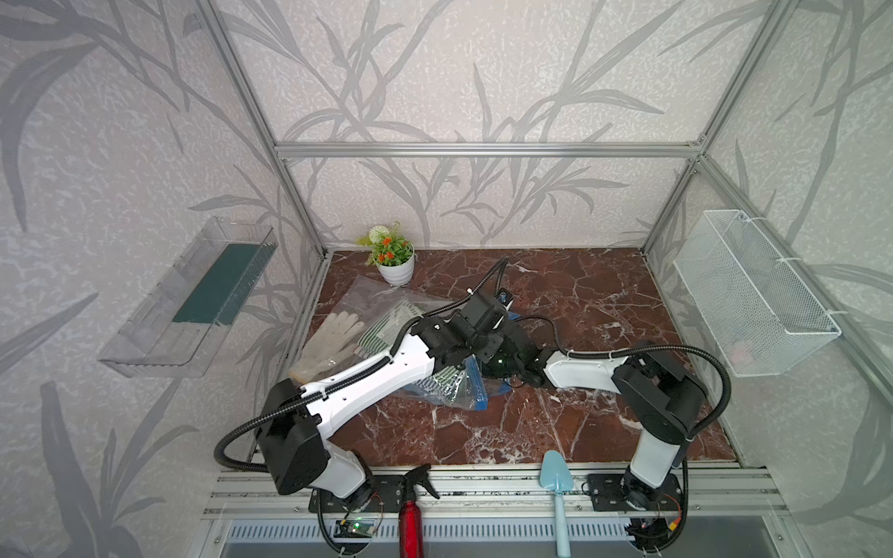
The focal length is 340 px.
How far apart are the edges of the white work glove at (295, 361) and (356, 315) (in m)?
0.204
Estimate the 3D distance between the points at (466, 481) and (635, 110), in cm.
101.8
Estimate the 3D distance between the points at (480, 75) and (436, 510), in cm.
101.1
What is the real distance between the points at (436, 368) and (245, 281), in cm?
42.9
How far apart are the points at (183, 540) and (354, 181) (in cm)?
93.8
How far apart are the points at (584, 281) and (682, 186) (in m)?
0.403
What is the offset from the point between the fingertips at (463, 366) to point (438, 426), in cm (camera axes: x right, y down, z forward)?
-6.0, 13.9, -4.3
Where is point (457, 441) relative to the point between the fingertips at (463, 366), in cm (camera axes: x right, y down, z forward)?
-1.2, 16.6, -6.2
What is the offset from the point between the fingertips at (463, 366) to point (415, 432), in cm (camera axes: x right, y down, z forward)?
-11.5, 15.0, -5.0
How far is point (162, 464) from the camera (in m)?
0.641
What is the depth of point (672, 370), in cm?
50.6
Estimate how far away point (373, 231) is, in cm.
106.5
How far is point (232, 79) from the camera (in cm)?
79.7
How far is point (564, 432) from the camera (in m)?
0.839
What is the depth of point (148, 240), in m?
0.612
